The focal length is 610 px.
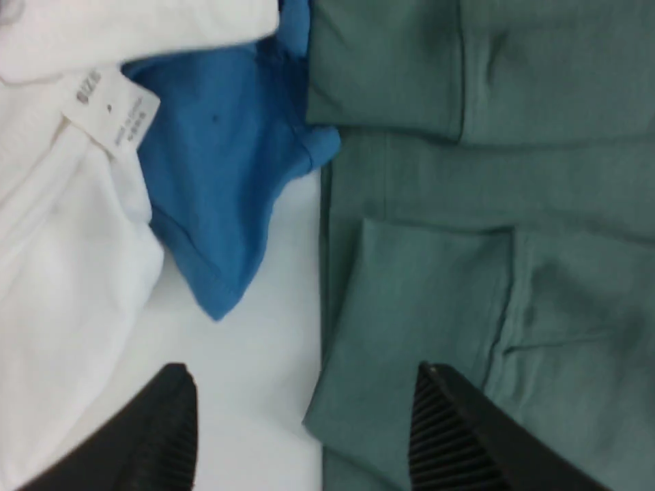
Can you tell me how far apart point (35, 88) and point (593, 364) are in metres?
0.202

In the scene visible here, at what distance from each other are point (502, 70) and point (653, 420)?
13.2 centimetres

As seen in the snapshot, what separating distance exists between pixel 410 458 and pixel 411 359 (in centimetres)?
11.3

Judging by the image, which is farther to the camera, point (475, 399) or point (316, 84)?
point (316, 84)

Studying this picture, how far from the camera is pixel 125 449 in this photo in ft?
0.267

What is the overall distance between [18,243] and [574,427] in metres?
0.193

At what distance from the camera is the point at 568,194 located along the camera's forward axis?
0.749 feet

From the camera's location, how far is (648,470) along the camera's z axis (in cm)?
20.8

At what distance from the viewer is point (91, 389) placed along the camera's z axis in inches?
9.21

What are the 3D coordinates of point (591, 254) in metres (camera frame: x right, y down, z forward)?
(0.093, 0.003, 0.224)

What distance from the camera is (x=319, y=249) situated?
24.3 centimetres

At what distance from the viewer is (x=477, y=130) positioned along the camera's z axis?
0.759 ft

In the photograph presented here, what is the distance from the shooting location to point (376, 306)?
0.235 meters

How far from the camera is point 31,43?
0.574 ft

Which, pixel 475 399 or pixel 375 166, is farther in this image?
pixel 375 166

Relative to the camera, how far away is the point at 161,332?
25.1cm

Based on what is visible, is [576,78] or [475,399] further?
[576,78]

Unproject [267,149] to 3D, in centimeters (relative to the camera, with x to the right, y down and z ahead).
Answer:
(-2.3, -3.6, 23.3)

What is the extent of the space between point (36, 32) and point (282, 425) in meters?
0.161

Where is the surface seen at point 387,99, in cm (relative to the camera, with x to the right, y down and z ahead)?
(2.2, -5.3, 22.7)
